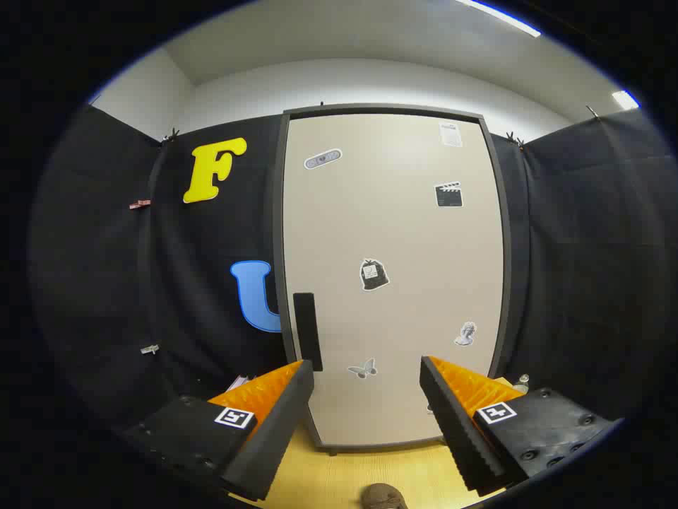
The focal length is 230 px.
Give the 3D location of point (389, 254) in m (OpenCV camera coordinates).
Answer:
(0.073, -0.001, 0.331)

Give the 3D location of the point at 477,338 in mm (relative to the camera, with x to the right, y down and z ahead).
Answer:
(231, 164, 317)

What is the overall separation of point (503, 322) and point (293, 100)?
126.0 cm

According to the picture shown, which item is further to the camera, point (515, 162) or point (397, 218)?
point (515, 162)

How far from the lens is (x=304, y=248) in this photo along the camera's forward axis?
339 millimetres

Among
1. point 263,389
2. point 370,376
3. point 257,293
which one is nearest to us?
point 263,389

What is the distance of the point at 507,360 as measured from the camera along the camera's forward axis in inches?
34.55

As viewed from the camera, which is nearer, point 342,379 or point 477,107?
point 342,379

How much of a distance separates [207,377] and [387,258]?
1.015 metres

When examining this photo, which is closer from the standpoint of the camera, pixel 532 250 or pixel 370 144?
pixel 370 144

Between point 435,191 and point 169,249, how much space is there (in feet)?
3.192

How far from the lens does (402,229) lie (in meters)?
0.331

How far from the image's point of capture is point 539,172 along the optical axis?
775mm

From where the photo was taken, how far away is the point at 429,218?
1.075 ft

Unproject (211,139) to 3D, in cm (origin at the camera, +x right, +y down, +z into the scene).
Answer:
(-60.9, -60.9, 82.6)

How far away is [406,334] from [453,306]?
91 mm

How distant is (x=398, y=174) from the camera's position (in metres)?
0.333

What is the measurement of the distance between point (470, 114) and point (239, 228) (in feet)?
2.719

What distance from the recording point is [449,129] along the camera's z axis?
328 mm

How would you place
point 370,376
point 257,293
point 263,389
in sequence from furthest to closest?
point 257,293 → point 370,376 → point 263,389

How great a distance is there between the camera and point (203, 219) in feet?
2.675

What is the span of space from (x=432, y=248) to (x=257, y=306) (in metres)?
0.679

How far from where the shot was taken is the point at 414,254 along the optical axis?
12.92 inches
